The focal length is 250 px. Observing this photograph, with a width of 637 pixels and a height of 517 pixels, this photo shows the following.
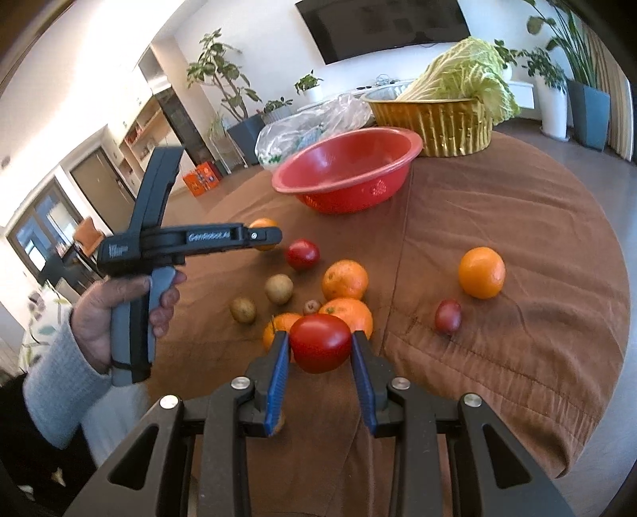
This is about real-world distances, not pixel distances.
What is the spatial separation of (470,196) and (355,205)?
13.4 cm

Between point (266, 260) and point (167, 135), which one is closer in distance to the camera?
point (266, 260)

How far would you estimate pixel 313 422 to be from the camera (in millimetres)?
136

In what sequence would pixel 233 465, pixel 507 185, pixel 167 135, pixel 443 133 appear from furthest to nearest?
1. pixel 167 135
2. pixel 443 133
3. pixel 507 185
4. pixel 233 465

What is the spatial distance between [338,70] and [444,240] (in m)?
2.339

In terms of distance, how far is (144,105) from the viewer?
7.272 ft

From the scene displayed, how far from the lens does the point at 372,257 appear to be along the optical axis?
0.716 feet

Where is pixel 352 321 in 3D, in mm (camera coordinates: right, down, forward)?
(20, 28, 147)

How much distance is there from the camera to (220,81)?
1857 millimetres

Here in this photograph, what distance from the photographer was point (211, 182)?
8.477ft

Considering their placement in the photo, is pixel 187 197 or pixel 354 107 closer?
pixel 354 107

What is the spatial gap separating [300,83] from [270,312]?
2.292 metres

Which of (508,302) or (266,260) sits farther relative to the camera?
(266,260)

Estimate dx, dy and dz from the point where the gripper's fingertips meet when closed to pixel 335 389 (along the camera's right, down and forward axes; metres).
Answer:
(0.009, 0.038, 0.018)

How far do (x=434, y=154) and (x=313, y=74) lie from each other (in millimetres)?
2231

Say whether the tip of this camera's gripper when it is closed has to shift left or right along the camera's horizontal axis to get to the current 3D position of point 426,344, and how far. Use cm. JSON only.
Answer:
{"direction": "right", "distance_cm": 6.9}

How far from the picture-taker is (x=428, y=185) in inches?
10.40

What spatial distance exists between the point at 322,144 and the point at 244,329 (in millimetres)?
293

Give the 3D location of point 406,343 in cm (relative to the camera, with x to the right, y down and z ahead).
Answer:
(5.8, 4.5, 15.1)

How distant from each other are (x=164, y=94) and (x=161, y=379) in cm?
363.2

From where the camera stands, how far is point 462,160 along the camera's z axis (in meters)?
0.278

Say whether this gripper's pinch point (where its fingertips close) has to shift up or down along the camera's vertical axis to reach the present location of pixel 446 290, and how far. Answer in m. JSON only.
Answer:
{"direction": "up", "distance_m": 0.026}

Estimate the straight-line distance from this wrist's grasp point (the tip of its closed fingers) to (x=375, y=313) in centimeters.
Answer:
6.3

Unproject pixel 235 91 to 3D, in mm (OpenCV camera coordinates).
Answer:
(-890, -1955, 1918)

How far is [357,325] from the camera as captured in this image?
0.146 meters

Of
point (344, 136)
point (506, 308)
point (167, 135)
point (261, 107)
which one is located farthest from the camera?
point (167, 135)

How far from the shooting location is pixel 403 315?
0.166m
